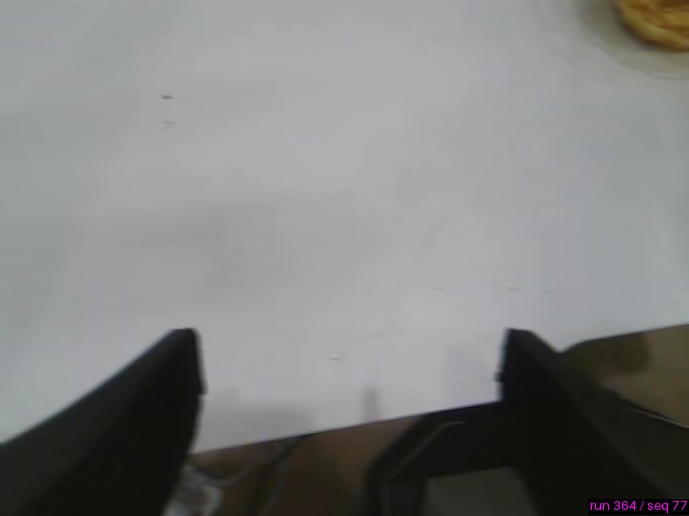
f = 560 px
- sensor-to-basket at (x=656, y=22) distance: 335 mm
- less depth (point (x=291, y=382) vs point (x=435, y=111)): point (x=291, y=382)
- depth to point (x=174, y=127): 347 mm
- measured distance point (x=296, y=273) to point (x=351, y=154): 82 mm
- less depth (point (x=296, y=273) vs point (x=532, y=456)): point (x=532, y=456)
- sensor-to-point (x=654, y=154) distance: 342 mm
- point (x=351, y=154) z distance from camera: 342 mm
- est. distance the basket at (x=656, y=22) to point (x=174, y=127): 298 mm
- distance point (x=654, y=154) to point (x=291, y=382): 256 mm
